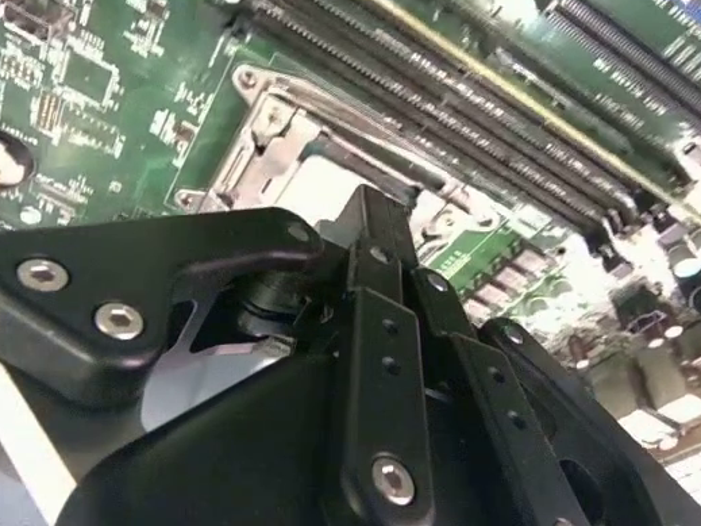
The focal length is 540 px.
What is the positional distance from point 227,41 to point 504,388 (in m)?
0.128

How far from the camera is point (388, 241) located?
137 mm

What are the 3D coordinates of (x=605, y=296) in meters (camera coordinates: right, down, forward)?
(0.101, 0.013, 0.213)

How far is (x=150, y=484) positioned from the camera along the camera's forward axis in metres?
0.059

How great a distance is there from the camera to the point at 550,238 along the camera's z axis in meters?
0.197

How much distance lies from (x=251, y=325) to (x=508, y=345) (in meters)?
0.056

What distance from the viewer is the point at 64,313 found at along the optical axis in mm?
68

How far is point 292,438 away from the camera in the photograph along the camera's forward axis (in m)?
0.074

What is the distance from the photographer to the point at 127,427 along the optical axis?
7.2 cm

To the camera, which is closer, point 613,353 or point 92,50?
point 92,50

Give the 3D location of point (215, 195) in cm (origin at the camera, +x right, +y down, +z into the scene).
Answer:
(-4.9, -2.4, 19.2)

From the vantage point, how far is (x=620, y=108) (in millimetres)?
161

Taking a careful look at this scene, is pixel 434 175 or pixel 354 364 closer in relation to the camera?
pixel 354 364

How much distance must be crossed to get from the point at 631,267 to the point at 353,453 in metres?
0.146

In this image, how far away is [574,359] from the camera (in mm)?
225

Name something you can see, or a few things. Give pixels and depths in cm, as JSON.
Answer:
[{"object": "socket", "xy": [261, 146], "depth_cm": 17.8}, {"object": "cpu", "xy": [312, 187], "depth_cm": 18.3}]

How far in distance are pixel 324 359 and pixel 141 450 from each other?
35mm
